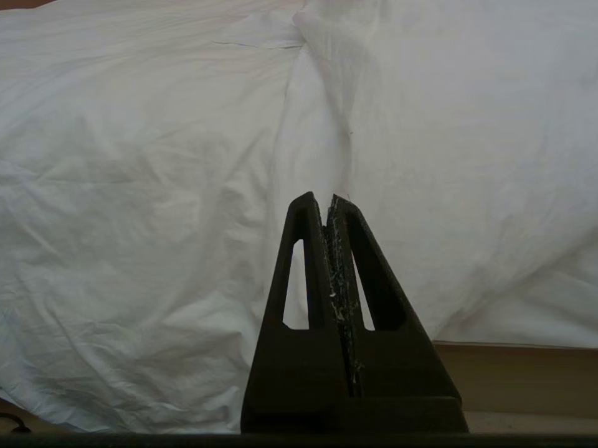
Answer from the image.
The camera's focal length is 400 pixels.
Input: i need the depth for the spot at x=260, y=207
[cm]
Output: 40.6 centimeters from the camera.
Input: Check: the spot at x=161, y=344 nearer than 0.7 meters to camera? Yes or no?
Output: Yes.
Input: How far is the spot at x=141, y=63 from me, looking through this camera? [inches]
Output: It's 19.8 inches away.
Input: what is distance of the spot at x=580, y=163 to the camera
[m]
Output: That's 0.344 meters.
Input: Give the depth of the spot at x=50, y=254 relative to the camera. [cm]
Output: Around 44.7 centimeters.
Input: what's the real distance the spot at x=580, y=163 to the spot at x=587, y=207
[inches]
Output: The distance is about 1.5 inches.
